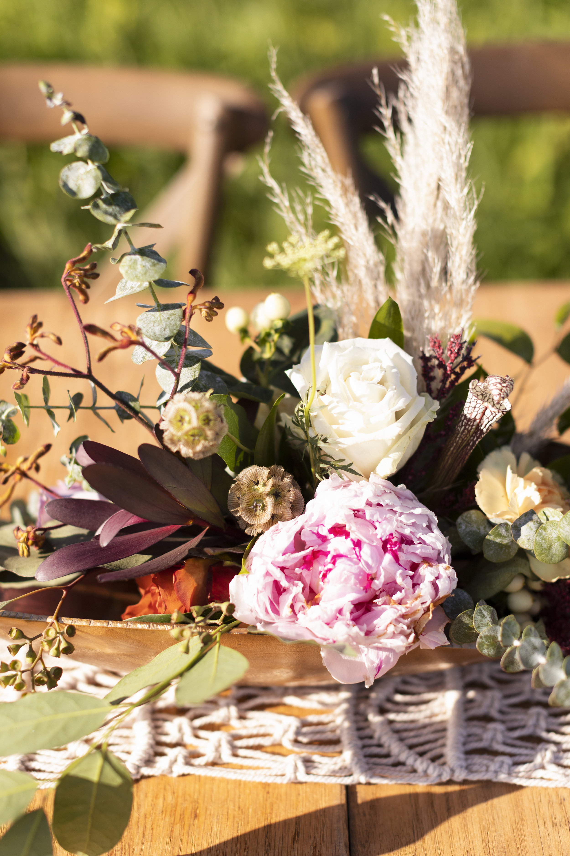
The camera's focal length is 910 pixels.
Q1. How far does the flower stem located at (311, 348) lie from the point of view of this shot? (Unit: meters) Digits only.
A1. 0.468

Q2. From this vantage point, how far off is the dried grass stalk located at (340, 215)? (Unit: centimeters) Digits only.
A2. 54.8

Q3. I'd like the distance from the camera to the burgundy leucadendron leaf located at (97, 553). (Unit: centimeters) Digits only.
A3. 48.9

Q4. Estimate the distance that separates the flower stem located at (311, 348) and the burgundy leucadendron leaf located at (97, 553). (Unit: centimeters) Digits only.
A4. 15.9

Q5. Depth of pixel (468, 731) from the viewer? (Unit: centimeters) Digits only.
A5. 56.6

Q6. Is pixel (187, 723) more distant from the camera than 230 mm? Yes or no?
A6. Yes.

